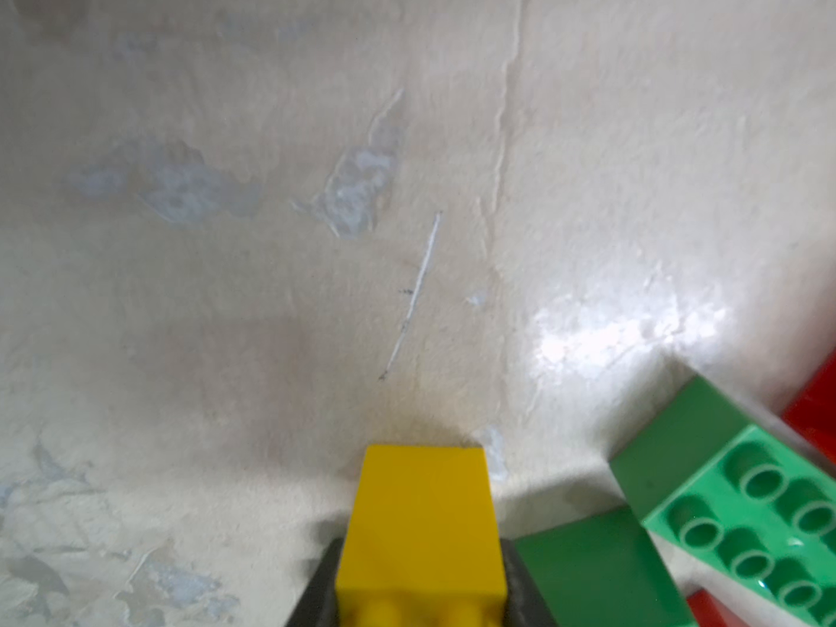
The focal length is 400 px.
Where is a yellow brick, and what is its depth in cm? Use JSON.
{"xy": [423, 588], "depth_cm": 7.1}
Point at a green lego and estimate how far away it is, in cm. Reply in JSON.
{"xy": [718, 487], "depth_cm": 8.8}
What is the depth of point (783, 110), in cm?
7.6
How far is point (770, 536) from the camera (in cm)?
9.3
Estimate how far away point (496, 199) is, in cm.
8.4
